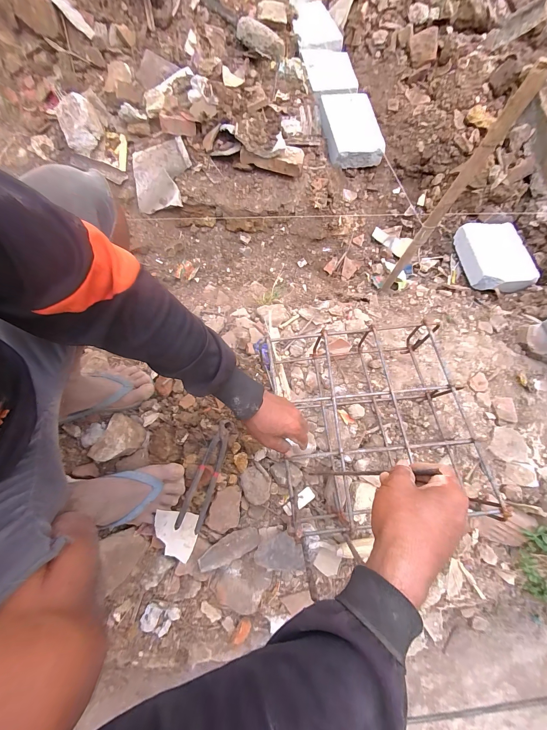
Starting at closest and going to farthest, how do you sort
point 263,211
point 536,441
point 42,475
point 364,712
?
point 364,712 → point 42,475 → point 536,441 → point 263,211

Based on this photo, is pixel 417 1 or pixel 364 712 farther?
pixel 417 1

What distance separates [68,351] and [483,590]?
100.8 cm

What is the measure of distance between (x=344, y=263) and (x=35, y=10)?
4.513 ft

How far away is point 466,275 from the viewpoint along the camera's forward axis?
3.548ft

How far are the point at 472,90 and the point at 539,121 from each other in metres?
0.292

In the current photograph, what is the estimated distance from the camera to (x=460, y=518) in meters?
0.242

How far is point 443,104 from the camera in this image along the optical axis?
115.7 centimetres

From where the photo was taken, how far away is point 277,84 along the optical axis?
1.083 meters

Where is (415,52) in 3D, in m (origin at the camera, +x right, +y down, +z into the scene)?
(0.607, -1.333, 1.189)

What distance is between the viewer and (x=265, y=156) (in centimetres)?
92.9

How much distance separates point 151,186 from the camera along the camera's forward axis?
96.3cm

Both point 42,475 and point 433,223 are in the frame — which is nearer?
point 42,475

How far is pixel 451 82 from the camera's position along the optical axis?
1172 millimetres

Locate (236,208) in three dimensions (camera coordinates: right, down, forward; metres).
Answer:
(-0.135, -0.567, 1.009)

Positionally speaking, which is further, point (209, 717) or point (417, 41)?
point (417, 41)

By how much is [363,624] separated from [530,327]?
3.005ft

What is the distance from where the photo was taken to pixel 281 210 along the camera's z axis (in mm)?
1037

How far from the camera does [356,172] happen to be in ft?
3.984

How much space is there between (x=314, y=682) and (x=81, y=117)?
4.692 feet

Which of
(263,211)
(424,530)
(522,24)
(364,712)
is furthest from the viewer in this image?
(522,24)

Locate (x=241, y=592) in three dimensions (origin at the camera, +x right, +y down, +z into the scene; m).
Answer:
(-0.066, 0.464, 0.568)

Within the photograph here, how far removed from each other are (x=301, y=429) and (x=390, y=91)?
1.585 m
